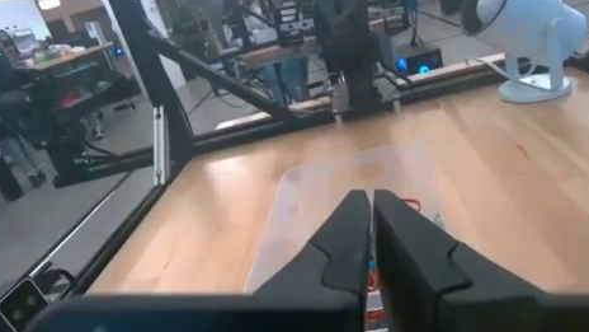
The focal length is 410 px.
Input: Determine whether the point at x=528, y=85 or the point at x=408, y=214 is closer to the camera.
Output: The point at x=408, y=214.
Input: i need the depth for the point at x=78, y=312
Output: About 3.6 cm.
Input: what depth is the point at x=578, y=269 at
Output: About 29.5 cm.
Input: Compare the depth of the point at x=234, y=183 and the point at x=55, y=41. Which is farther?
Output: The point at x=55, y=41.
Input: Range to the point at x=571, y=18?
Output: About 51.9 cm.
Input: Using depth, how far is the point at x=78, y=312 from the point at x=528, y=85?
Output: About 70.5 cm.
